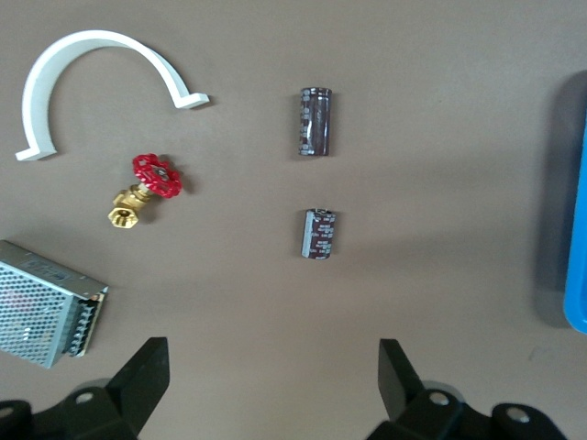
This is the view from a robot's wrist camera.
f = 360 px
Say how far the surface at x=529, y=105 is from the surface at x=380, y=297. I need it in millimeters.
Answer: It comes to 242 mm.
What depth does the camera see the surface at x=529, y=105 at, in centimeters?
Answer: That's 34.2 cm.
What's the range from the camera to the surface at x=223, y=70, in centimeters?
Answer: The camera is 34.8 cm from the surface at x=223, y=70.
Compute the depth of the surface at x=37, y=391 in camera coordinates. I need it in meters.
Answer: It's roughly 0.436 m from the lens.
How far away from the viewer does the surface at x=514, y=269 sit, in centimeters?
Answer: Close to 37.7 cm.
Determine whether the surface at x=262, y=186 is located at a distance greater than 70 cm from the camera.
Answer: No
